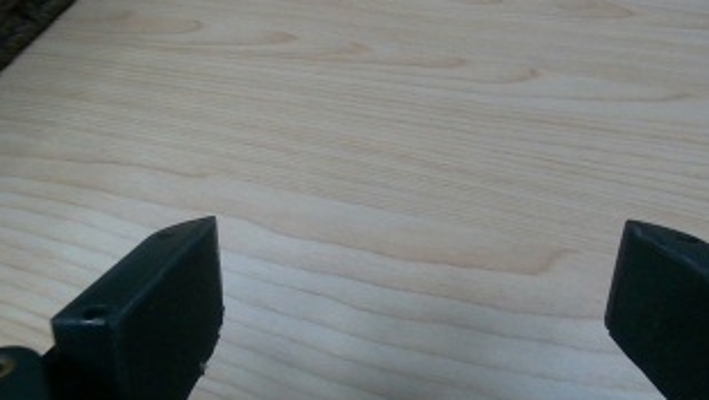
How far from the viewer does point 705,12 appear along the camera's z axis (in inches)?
9.88

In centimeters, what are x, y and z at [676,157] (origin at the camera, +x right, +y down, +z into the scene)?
(12.4, -1.6, 18.9)

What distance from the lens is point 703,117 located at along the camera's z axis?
0.20m

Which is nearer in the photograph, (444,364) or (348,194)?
(444,364)

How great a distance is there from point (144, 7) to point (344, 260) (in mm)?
195

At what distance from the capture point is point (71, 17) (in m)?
0.27

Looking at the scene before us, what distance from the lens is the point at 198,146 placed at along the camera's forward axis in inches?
7.93

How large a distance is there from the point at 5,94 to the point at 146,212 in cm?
10.8

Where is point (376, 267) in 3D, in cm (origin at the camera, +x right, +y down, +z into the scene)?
(0.7, 2.2, 16.3)

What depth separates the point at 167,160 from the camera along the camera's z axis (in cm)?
19.7

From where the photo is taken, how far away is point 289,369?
14.2 centimetres

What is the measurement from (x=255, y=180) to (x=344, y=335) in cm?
7.2

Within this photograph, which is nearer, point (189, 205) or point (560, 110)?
point (189, 205)

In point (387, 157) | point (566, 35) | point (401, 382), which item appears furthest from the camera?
point (566, 35)

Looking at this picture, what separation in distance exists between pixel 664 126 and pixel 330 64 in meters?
0.14

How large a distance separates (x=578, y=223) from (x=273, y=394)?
116mm

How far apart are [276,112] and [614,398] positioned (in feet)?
0.53

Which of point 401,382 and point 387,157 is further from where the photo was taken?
point 387,157

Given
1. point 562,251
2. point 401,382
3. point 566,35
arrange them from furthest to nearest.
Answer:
point 566,35 → point 562,251 → point 401,382

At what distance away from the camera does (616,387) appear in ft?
0.44

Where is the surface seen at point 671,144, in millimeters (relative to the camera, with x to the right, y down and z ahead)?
(126, -22, 193)

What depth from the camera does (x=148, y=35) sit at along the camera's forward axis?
25.4 centimetres

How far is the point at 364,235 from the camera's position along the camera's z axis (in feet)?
0.56
